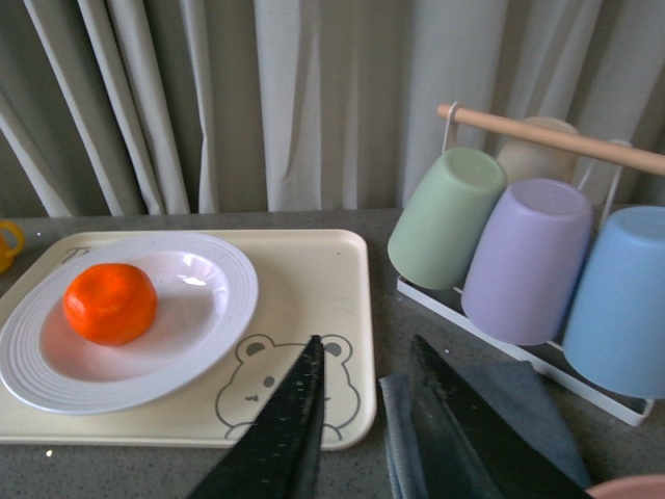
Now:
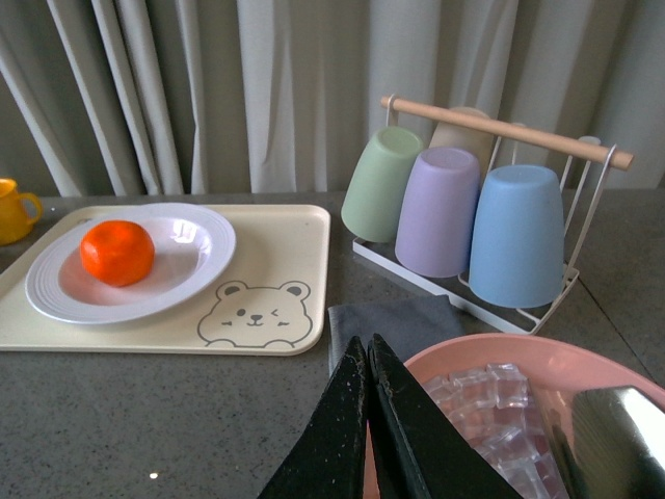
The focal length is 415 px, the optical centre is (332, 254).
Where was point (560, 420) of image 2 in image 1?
out of view
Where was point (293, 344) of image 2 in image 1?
[339, 431]
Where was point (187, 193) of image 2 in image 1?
[194, 213]
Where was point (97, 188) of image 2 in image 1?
[90, 206]
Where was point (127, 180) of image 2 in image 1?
[124, 198]
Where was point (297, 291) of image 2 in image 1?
[336, 350]
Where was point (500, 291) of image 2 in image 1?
[621, 377]
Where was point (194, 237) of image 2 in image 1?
[206, 277]
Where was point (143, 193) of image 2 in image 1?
[144, 213]
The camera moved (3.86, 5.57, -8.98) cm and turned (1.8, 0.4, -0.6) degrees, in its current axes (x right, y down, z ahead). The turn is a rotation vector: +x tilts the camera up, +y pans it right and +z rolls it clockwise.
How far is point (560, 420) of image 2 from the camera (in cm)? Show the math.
Same point in image 1: out of view, so can't triangulate
Estimated depth: about 26.2 cm
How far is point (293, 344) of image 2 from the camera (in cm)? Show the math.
Same point in image 1: (339, 431)
Lens distortion: small
With the camera's turn undone = (339, 431) rotated by (-1.8, -0.4, 0.6) degrees = (334, 447)
Disparity in y = 447 - 344 = 103 px
Pixels from centre = 447 - 254 = 193 px
Depth = (focal length * move down - pixels from centre * move ahead) / disparity = (415 * 5.57 - 193 * (-8.98)) / 103 = (2311.55 - (-1733.14)) / 103 = 4044.69 / 103 = 39.3 cm
